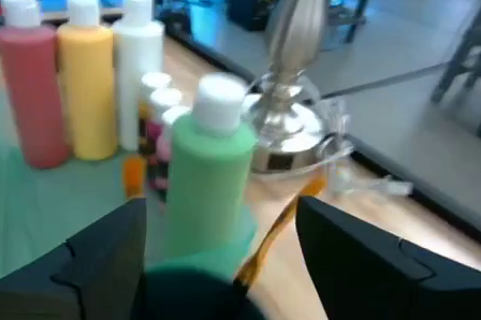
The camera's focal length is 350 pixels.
**Question:** Would a gripper entering from the left border of the photo reach the yellow paint bottle seen at (85,38) sooner than one entering from the right border?
**Answer:** yes

**Question:** Suppose a caption reads 'the green bottle seen at (214,137) appears on the right side of the yellow paint bottle seen at (85,38)'. Is the caption correct?
**Answer:** yes

